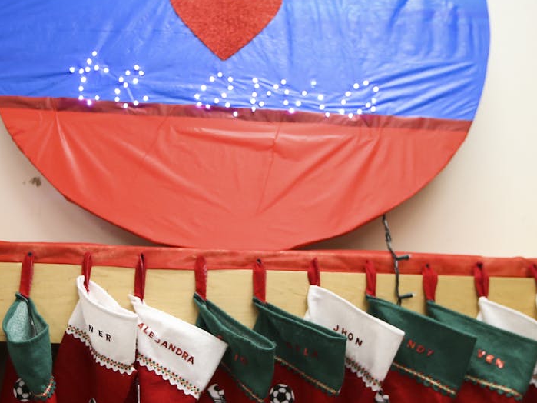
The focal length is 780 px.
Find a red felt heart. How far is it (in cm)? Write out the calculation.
Position in the image: (225, 9)
Edge pixels: (171, 6), (279, 9)
Apparent span = sqrt((279 - 171)^2 + (9 - 6)^2) = 108 px
True span: about 18.1 cm
Distance = focal length * true span / apparent span = 780 * 18.1 / 108 = 130.7 cm
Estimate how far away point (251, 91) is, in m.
1.292
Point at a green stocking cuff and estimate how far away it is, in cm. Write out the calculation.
Position in the image: (493, 353)
Edge pixels: (427, 301), (528, 382)
Apparent span = sqrt((528 - 427)^2 + (382 - 301)^2) = 129 px
True span: about 18.4 cm
Distance = focal length * true span / apparent span = 780 * 18.4 / 129 = 111.3 cm
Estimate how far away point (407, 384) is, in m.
1.133
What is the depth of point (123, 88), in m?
1.284
